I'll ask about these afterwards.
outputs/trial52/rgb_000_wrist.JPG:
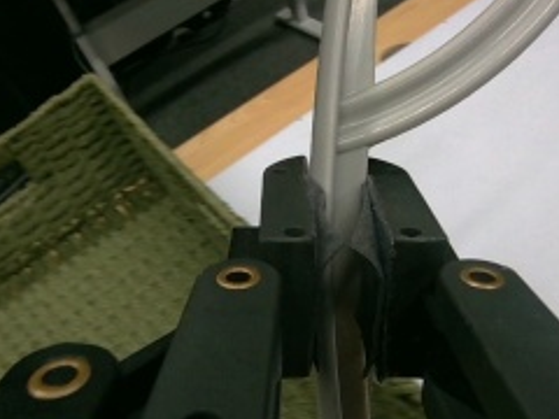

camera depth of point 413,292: 3.2 in
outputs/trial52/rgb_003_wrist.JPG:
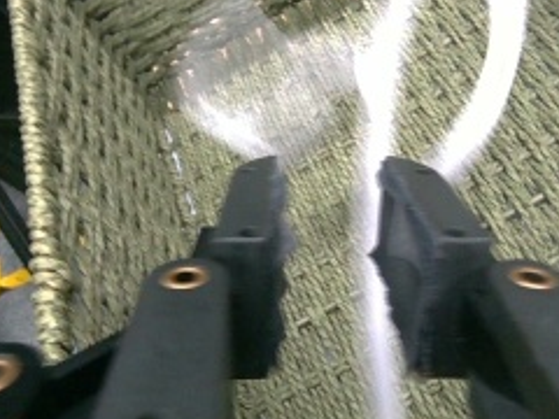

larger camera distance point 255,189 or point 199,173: Point 199,173
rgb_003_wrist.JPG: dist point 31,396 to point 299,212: 7.6 in
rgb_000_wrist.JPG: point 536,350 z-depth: 2.4 in
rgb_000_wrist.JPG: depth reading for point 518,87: 17.4 in
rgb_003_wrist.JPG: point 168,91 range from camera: 12.4 in
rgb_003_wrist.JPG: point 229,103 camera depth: 11.6 in
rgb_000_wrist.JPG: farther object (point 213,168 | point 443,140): Point 213,168
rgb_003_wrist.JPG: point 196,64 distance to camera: 12.4 in
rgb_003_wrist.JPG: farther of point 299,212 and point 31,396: Point 299,212
